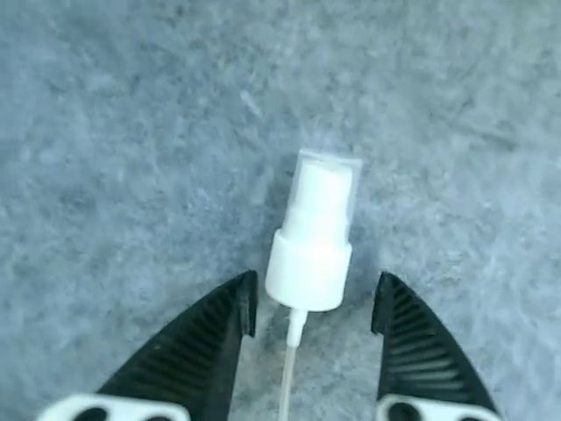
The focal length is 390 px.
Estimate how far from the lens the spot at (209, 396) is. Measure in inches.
3.1 inches.
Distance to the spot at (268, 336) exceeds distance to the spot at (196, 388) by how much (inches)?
2.0 inches.
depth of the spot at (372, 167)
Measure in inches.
4.5 inches.
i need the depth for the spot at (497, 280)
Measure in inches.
4.9 inches.
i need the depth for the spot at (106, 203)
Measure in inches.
4.6 inches.
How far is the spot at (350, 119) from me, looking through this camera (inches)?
4.3 inches.
